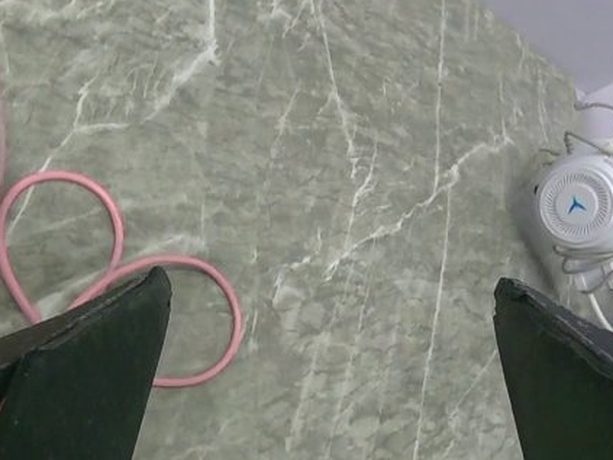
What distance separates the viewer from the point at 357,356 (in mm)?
380

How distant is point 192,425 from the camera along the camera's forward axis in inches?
11.52

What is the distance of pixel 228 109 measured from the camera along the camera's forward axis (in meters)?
0.370

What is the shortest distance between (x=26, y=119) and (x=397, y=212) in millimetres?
273

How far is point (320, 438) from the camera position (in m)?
0.341

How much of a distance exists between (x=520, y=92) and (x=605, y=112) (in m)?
0.268

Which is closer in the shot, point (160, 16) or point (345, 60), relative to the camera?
point (160, 16)

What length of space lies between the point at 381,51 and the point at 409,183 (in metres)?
0.129

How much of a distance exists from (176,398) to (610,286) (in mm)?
438

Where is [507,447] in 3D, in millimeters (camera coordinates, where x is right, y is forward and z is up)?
(167, 459, -180)

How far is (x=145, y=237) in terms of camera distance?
30.7 cm

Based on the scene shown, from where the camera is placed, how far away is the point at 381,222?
43.9 centimetres

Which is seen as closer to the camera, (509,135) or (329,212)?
(329,212)

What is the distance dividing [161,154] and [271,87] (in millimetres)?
110

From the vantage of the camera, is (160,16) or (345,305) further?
(345,305)

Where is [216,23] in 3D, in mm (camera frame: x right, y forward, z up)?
(-60, 386, 139)

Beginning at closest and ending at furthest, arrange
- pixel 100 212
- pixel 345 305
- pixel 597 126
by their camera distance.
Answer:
pixel 100 212, pixel 345 305, pixel 597 126

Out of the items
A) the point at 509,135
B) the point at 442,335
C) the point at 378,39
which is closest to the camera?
the point at 442,335

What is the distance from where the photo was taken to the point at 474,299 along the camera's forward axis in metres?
0.491

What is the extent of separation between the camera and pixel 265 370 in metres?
0.331

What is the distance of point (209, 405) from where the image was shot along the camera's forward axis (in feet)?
0.991

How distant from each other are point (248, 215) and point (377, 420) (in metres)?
0.159

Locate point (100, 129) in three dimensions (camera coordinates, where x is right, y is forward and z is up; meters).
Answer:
(-0.108, 0.308, 0.053)
